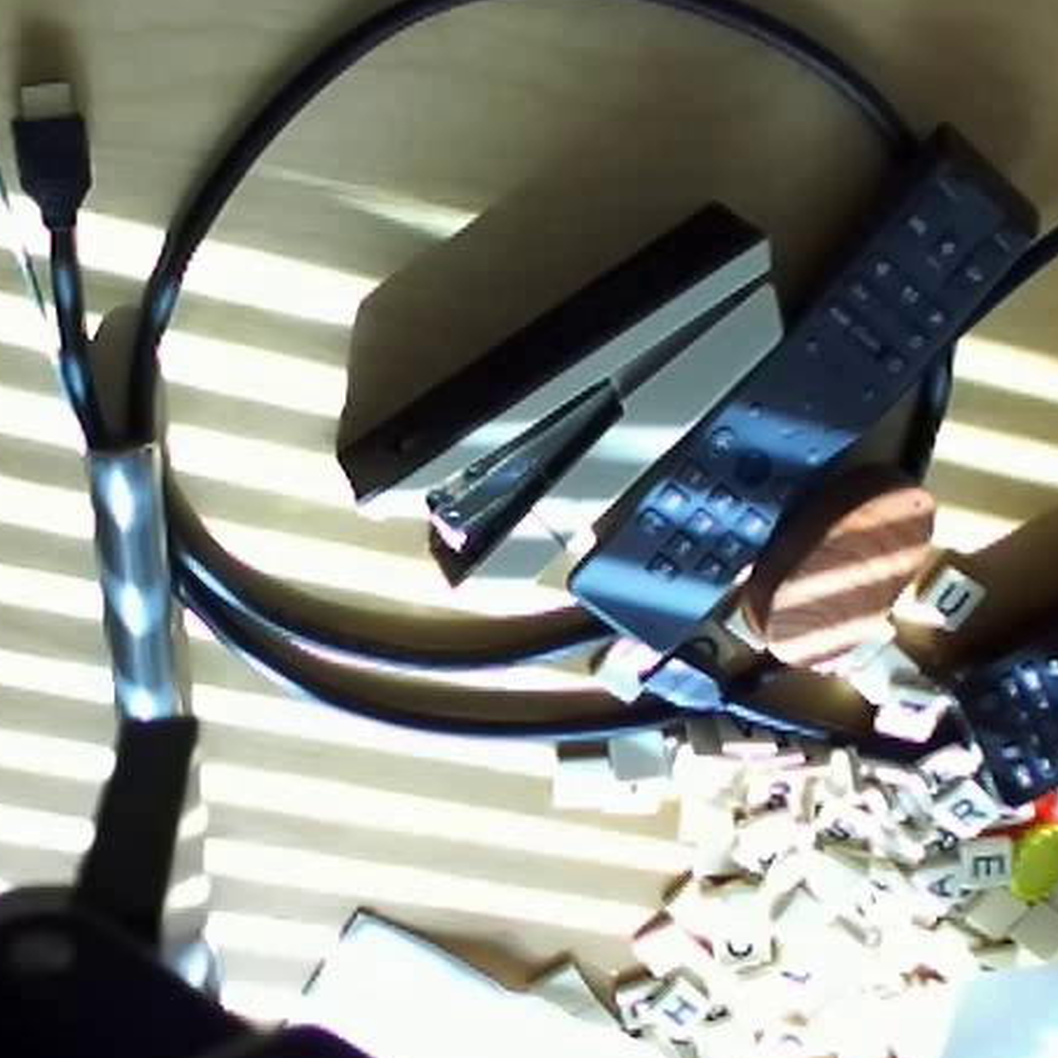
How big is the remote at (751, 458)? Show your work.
Physical size ≈ 17.6 cm
Edges: (610, 622), (997, 175)
Size in pixels = √((997 − 610)² + (622 − 175)²) = 591 px
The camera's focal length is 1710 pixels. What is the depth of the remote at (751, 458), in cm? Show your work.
Depth = focal length × physical size / size in pixels = 1710 × 17.6 / 591 = 50.9 cm
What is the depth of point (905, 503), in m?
0.534
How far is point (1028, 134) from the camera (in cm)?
52.6
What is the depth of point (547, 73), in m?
0.498
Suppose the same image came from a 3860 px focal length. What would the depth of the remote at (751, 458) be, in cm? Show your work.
Depth = focal length × physical size / size in pixels = 3860 × 17.6 / 591 = 115.0 cm
